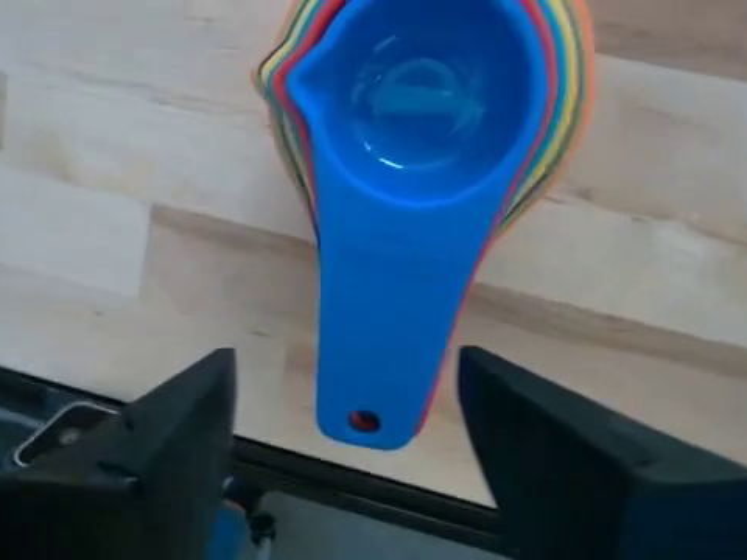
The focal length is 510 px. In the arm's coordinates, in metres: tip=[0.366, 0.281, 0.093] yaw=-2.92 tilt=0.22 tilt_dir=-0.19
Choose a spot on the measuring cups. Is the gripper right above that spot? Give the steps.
Measuring cups: pixel (420, 94)
Spot straight below the gripper: (366, 321)
Gap right in the picture ≈ 0.011 m
Gap up in the picture ≈ 0.059 m
Picture right, in the arm's axes = (cos(yaw), sin(yaw)) = (cos(-2.92), sin(-2.92)) = (-0.976, -0.220)
Picture up, in the arm's axes = (-sin(yaw), cos(yaw)) = (0.220, -0.976)
Move = gap right × picture right + gap up × picture up = 0.011 × (-0.976, -0.220) + 0.059 × (0.220, -0.976) = (0.002, -0.060) m
Target = tip + move = (0.366, 0.281) + (0.002, -0.060) = (0.368, 0.221) m
Length of the move = √(0.002² + (-0.060)²) = 0.060 m
Lined up (within 0.02 m)? 0.060 ≥ 0.02, so no
